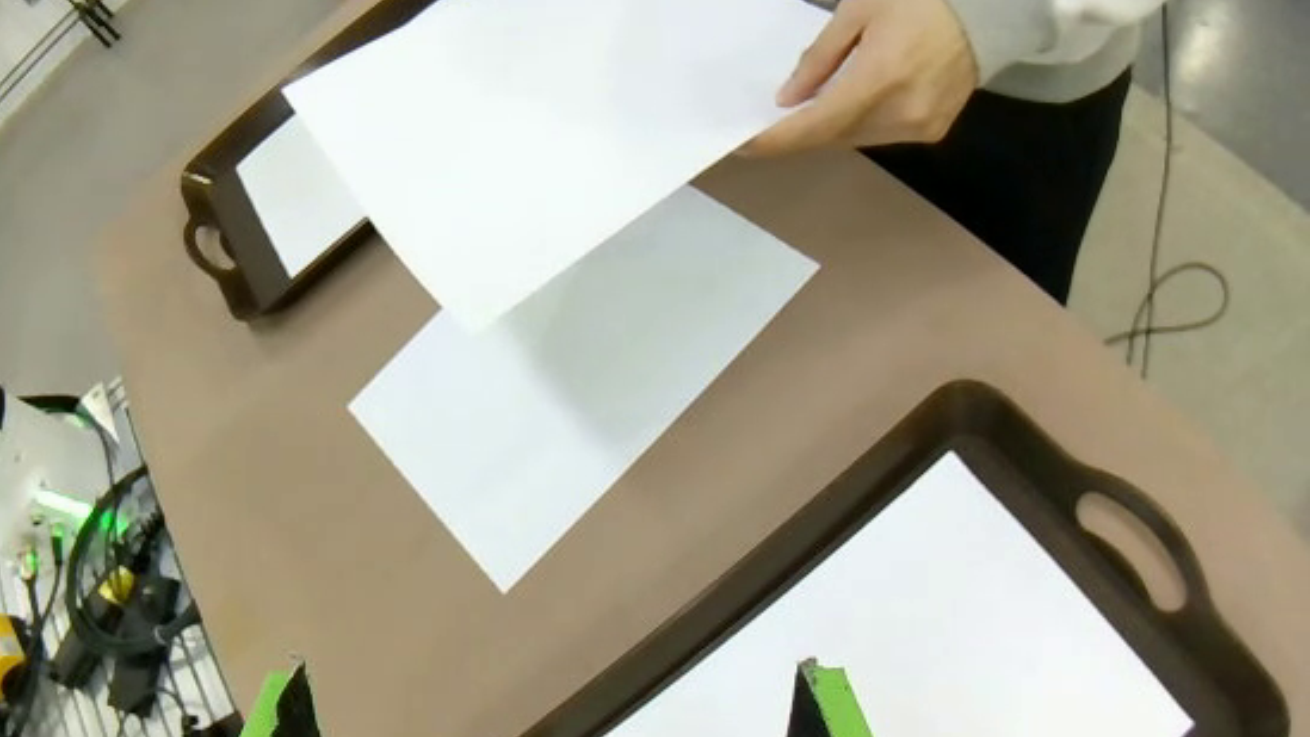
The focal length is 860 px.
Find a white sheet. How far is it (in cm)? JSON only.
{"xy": [511, 420], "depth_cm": 58.5}
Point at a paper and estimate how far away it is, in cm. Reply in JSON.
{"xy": [502, 134], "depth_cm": 43.4}
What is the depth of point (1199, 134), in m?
1.30
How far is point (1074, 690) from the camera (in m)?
0.38
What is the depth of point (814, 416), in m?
0.50
